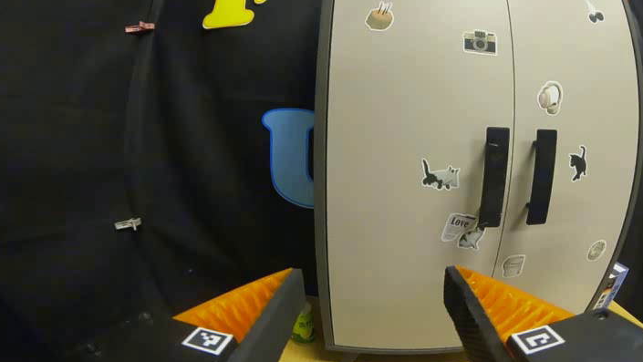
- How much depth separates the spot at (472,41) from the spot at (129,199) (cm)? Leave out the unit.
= 50.7
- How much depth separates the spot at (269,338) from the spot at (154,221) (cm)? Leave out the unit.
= 76.0
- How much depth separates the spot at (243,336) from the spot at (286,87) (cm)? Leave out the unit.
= 66.0
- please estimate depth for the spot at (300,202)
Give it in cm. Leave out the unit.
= 81.6
